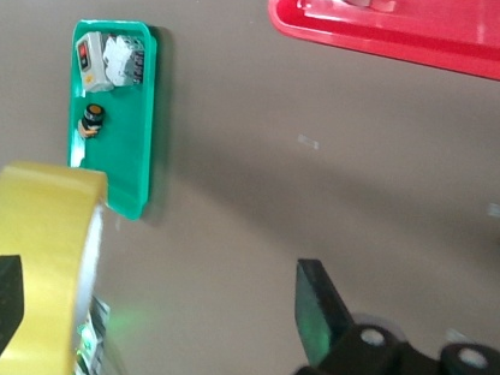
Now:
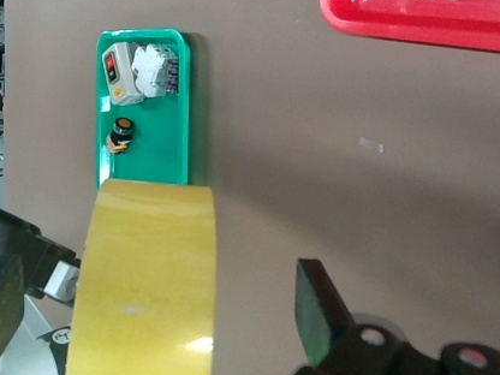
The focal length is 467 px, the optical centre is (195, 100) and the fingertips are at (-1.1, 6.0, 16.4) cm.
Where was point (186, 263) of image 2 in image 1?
[59, 233]
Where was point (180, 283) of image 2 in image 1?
[50, 250]
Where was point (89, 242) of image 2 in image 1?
out of view
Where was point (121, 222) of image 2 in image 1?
[11, 193]
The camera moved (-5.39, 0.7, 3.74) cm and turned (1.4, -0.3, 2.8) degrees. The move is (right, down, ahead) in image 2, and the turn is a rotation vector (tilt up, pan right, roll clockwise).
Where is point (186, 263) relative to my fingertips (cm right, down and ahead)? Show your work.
Same point in image 1: (59, 233)
Lens distortion: small
Corrected for the turn = (59, 233) rotated by (-1.4, 0.3, -2.8) degrees = (68, 252)
Disparity in x = 68 - 186 = -118 px
Pixels from centre = 68 - 195 = -127 px
Depth = (focal length × move right - pixels from centre × move ahead) / disparity = (467 × (-5.39) - (-127) × 3.74) / (-118) = (-2517.13 - (-474.98)) / (-118) = -2042.15 / (-118) = 17.3 cm
Right of the camera = (x - centre x) × depth / focal length = (186 - 195) × 17.3 / 467 = -0.3 cm
Down from the camera = (y - centre y) × depth / focal length = (263 - 100) × 17.3 / 467 = 6.0 cm
From the fingertips = (right, down, depth) - fingertips = (-0.3, 6.0, 17.3) - (-1.1, 6.0, 16.4) = (0.8, 0.0, 0.9) cm
Would the fingertips close on that exact spot? maybe
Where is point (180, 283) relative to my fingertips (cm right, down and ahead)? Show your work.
Same point in image 1: (50, 250)
Lens distortion: small
Corrected for the turn = (50, 250) rotated by (-1.4, 0.3, -2.8) degrees = (59, 269)
Disparity in x = 59 - 180 = -121 px
Pixels from centre = 59 - 195 = -136 px
Depth = (focal length × move right - pixels from centre × move ahead) / disparity = (467 × (-5.39) - (-136) × 3.74) / (-121) = (-2517.13 - (-508.64)) / (-121) = -2008.49 / (-121) = 16.6 cm
Right of the camera = (x - centre x) × depth / focal length = (180 - 195) × 16.6 / 467 = -0.5 cm
Down from the camera = (y - centre y) × depth / focal length = (283 - 100) × 16.6 / 467 = 6.5 cm
From the fingertips = (right, down, depth) - fingertips = (-0.5, 6.5, 16.6) - (-1.1, 6.0, 16.4) = (0.6, 0.5, 0.2) cm
Would the fingertips close on that exact spot? yes
